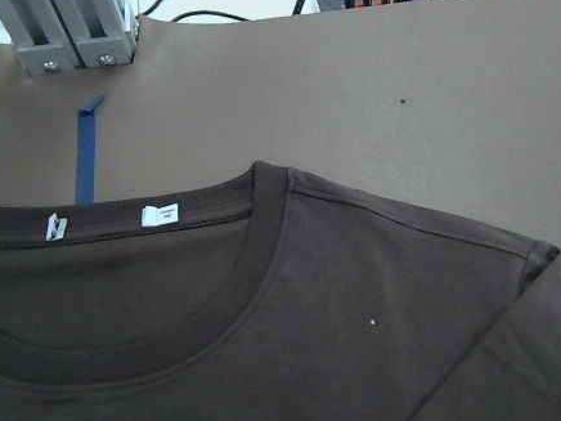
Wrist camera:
what is distance of the point at (354, 30) to the camera
Options: 3.972 m | 0.380 m | 1.816 m | 0.831 m
0.380 m
If I'm looking through this camera, how far away is the point at (138, 57)?
Options: 0.372 m | 0.217 m
0.372 m
Measure the point at (119, 155) to the point at (474, 366), straight line.
Options: 0.220 m | 0.153 m
0.220 m
The point at (119, 155) closer than the point at (412, 308)?
Options: No | Yes
No
